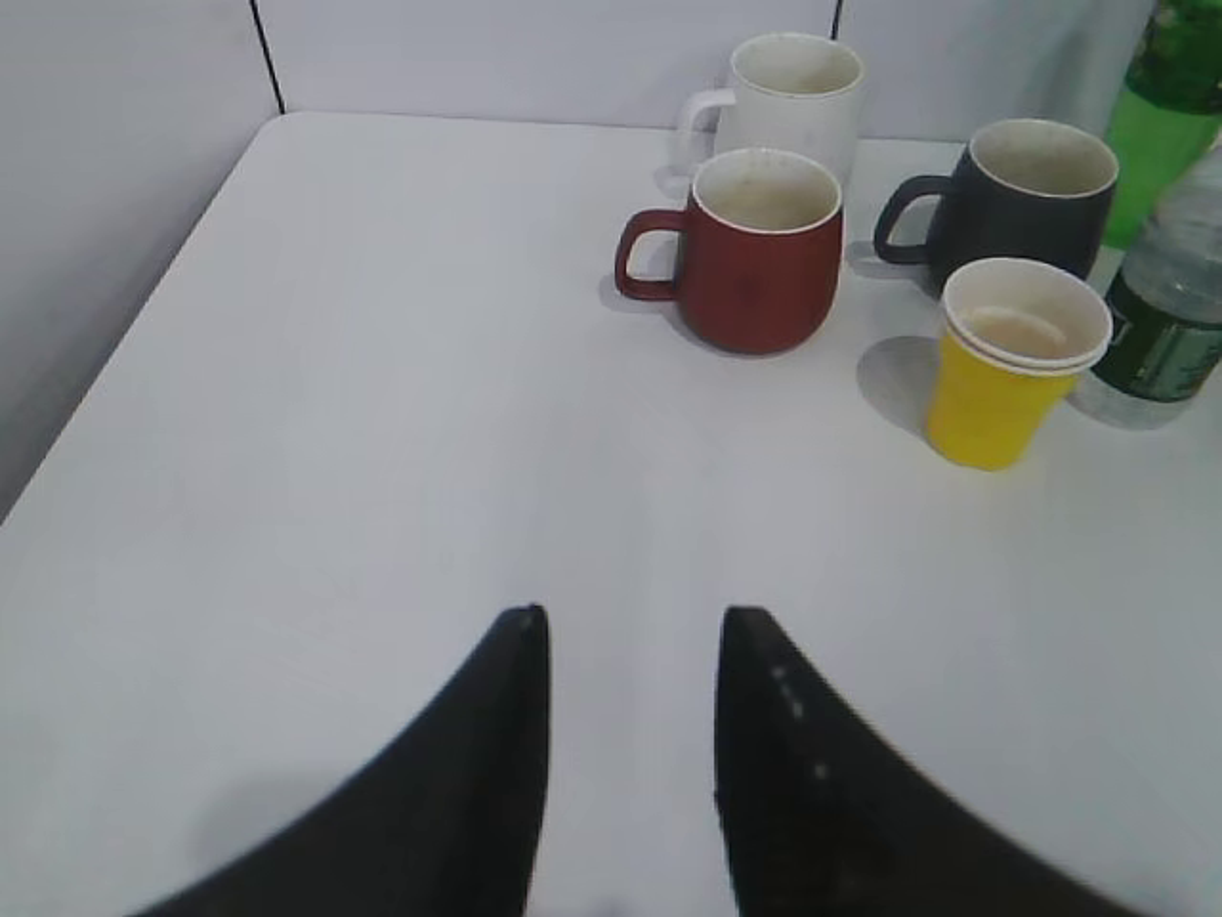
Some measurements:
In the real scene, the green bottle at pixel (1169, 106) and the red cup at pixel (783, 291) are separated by 10.0 inches, point to point.
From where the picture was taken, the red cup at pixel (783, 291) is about 18.4 inches away.
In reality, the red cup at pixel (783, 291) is 4.5 inches wide.
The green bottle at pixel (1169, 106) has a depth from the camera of 20.6 inches.
